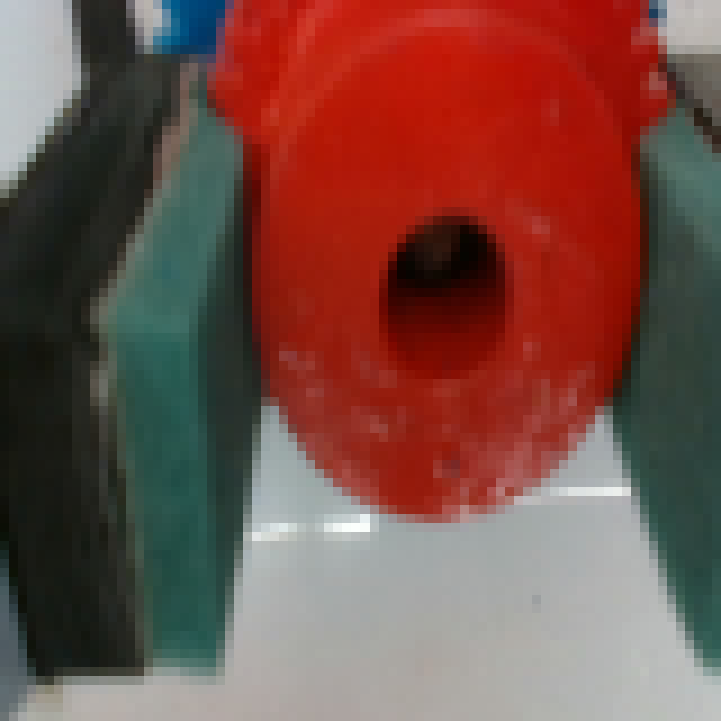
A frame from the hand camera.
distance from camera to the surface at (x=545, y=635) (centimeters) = 37.5
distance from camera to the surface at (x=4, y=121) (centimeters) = 31.5
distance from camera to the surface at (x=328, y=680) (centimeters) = 39.0
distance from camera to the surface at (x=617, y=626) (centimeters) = 37.3
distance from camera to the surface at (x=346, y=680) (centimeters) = 38.9
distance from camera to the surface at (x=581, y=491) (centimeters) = 34.3
